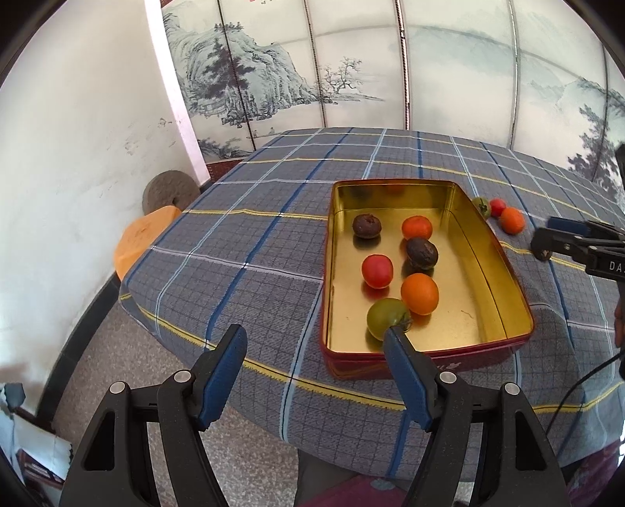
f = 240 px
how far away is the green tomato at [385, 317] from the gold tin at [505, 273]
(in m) approx 0.130 metres
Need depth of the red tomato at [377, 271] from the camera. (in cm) About 21.9 centimetres.
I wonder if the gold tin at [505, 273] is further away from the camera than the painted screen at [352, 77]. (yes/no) No.
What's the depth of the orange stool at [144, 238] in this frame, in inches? That's 28.2 inches.
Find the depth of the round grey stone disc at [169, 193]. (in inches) Its depth is about 55.0 inches.
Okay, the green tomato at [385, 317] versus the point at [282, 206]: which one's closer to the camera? The nearer one is the green tomato at [385, 317].
